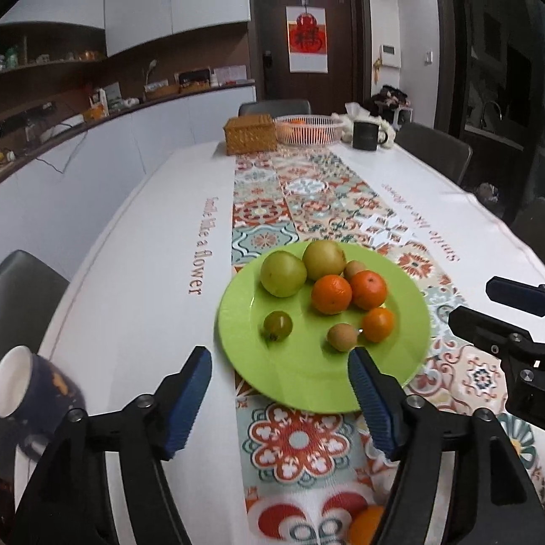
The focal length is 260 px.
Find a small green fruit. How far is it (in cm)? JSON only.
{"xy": [277, 325], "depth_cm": 23.2}
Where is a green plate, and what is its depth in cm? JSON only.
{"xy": [308, 386], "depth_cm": 19.9}
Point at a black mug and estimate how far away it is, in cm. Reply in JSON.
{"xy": [365, 134], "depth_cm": 67.4}
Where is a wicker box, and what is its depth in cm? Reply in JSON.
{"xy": [250, 134], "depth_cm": 66.5}
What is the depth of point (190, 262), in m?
0.344
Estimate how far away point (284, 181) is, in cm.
52.5
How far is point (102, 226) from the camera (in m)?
1.053
